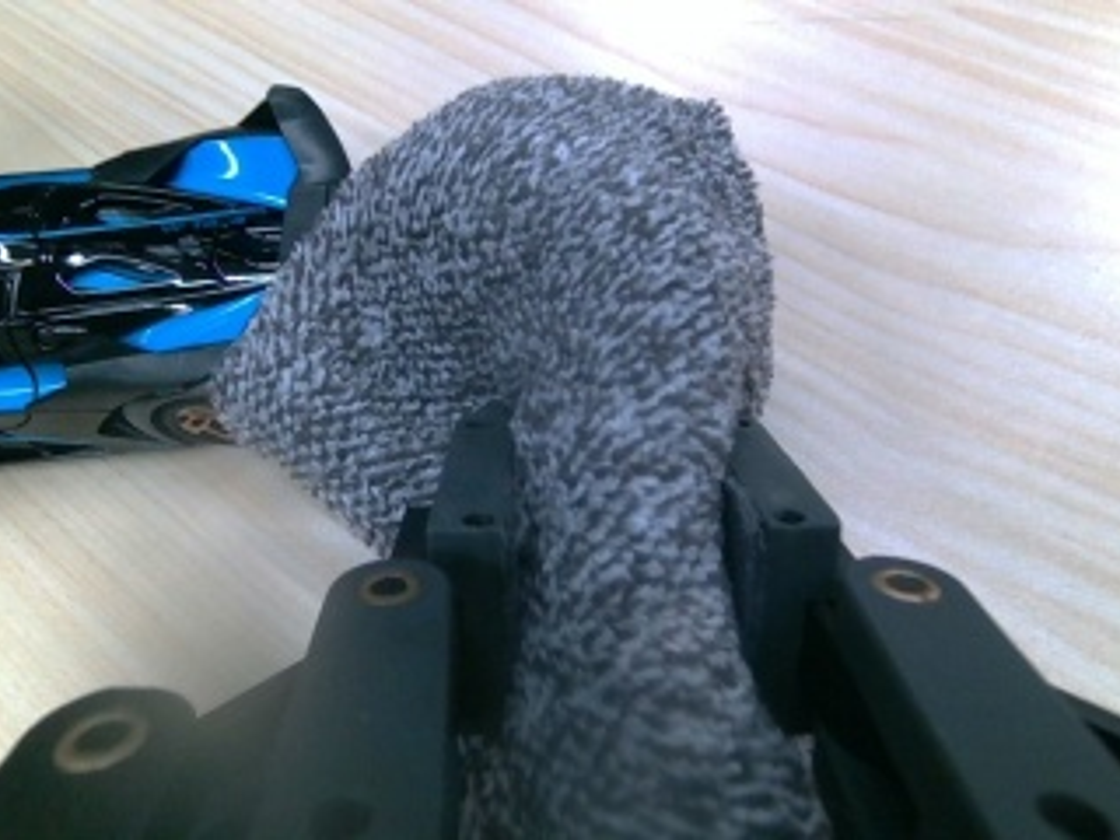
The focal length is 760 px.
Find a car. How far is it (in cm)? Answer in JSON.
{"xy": [26, 302], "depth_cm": 14.2}
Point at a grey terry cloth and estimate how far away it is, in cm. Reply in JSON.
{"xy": [526, 267], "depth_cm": 8.3}
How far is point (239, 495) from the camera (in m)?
0.16
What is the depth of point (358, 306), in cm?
9.3
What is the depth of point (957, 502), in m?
0.14
